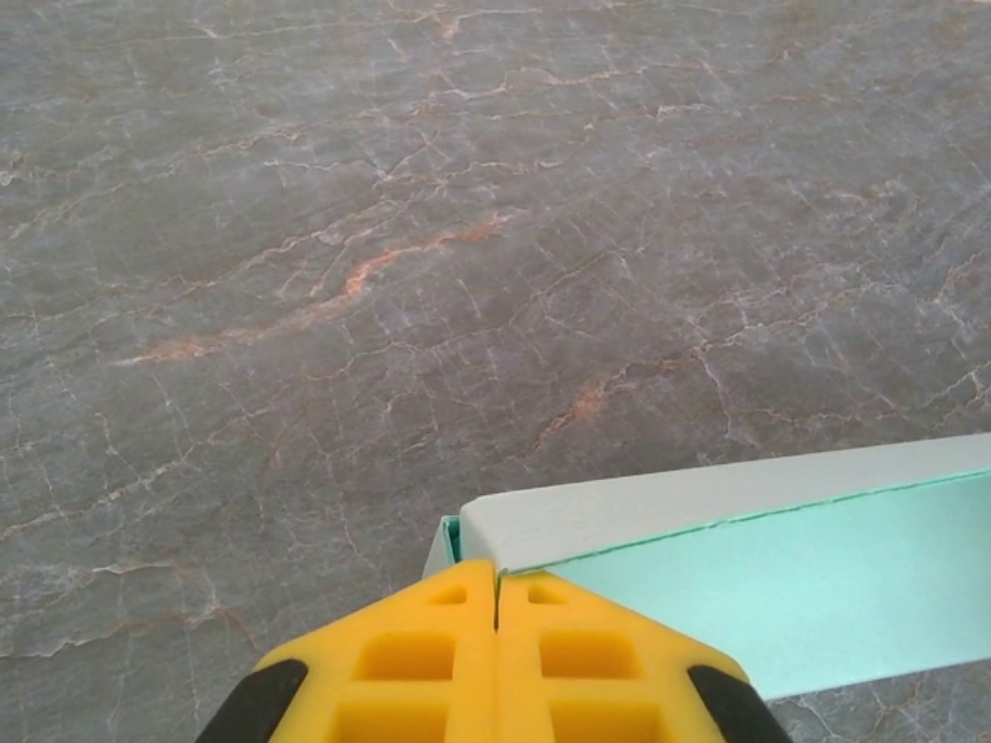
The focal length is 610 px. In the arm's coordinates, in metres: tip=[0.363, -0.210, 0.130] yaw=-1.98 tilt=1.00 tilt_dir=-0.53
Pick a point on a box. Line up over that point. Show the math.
Box: at (744, 573)
Where the gripper would land: (431, 668)
Error right in the picture ≈ 0.052 m
Error up in the picture ≈ 0.009 m
Picture right, in the arm's axes = (cos(yaw), sin(yaw)) = (cos(-1.98), sin(-1.98)) = (-0.398, -0.917)
Picture up, in the arm's axes = (-sin(yaw), cos(yaw)) = (0.917, -0.398)
Move = error right × picture right + error up × picture up = 0.052 × (-0.398, -0.917) + 0.009 × (0.917, -0.398) = (-0.012, -0.051) m
Goal = tip + move = (0.363, -0.210) + (-0.012, -0.051) = (0.351, -0.261) m
Length of the move = √((-0.012)² + (-0.051)²) = 0.052 m
Lined up already (within 0.02 m)? 0.052 ≥ 0.02, so no
